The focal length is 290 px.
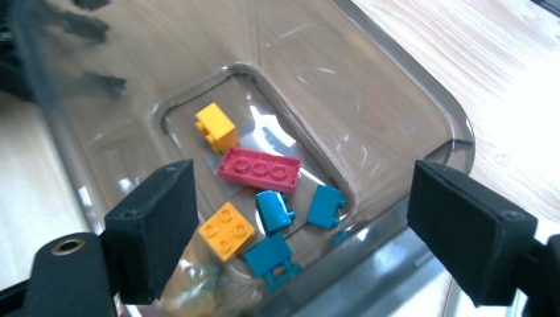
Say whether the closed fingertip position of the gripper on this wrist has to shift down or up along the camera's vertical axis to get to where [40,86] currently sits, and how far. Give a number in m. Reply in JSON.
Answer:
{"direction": "up", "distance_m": 0.042}

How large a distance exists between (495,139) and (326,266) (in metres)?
0.245

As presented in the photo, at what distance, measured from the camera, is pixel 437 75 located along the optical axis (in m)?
0.291

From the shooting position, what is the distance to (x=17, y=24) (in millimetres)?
156

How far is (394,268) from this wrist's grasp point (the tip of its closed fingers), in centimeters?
5.2

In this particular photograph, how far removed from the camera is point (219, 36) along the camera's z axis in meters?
0.318

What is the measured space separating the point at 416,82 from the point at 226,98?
19.3 cm

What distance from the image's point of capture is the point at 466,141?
0.122m

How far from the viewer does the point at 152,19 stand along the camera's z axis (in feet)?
1.092

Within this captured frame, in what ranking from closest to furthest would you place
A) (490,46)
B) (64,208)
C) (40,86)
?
(40,86)
(64,208)
(490,46)

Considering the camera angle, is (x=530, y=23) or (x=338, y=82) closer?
(x=338, y=82)

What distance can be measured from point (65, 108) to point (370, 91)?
0.248m

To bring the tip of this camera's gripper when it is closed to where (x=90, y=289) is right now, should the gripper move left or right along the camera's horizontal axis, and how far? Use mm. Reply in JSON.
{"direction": "left", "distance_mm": 42}

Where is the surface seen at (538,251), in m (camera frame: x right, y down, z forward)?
(0.054, 0.019, 0.059)

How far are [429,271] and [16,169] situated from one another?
0.343 m

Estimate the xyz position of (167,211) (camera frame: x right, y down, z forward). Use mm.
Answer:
(-30, 14, 76)

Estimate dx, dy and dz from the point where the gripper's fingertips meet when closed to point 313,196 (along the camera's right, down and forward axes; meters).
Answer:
(0.018, 0.023, 0.114)

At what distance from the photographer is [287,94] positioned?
0.940 ft

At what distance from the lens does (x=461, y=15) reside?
32.1 cm

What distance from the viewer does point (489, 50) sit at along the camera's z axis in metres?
0.301

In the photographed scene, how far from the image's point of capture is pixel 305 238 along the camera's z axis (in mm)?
233

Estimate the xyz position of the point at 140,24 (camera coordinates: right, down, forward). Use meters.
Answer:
(-0.161, -0.155, 0.331)

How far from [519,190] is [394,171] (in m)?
0.106

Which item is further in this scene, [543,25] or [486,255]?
[543,25]

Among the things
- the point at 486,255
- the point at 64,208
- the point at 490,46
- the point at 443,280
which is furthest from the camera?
the point at 490,46

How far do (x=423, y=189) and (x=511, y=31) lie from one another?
340 mm

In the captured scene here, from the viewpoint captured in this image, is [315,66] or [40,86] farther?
[315,66]
